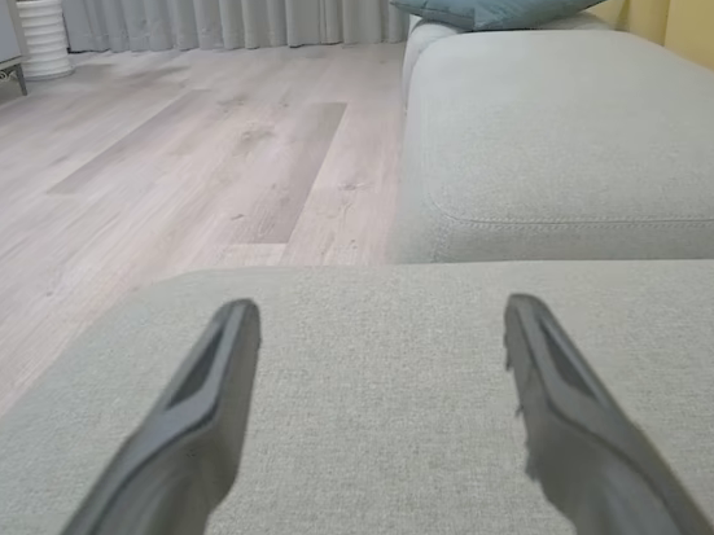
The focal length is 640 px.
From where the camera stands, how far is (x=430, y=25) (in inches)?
71.27

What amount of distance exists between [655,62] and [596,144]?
20.98 inches

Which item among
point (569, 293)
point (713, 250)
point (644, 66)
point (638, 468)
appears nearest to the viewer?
point (638, 468)

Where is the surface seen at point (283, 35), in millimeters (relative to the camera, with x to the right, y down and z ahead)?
(-431, -1364, 3707)

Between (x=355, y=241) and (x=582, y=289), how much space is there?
946 millimetres

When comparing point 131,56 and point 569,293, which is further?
point 131,56

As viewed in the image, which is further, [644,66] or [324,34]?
[324,34]

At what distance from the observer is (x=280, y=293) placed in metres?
0.460

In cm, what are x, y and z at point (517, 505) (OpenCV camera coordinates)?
(6.8, 10.1, 26.5)

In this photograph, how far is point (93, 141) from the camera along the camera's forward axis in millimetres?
2120

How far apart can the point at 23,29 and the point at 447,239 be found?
3025mm

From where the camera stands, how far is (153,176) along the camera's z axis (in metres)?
1.786

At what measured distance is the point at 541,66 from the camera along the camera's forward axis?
3.593 ft

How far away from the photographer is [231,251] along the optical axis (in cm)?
134.6

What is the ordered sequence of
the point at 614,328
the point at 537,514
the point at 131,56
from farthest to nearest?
the point at 131,56
the point at 614,328
the point at 537,514

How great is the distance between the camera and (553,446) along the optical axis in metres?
0.081

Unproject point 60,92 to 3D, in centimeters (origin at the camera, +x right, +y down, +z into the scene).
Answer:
(-133.3, -78.9, 286.1)

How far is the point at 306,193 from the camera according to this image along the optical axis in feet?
5.319

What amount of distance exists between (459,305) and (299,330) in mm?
106

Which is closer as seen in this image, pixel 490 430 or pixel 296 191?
pixel 490 430

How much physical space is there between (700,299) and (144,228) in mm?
1302

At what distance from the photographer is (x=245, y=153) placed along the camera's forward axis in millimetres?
1940

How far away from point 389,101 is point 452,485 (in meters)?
2.265
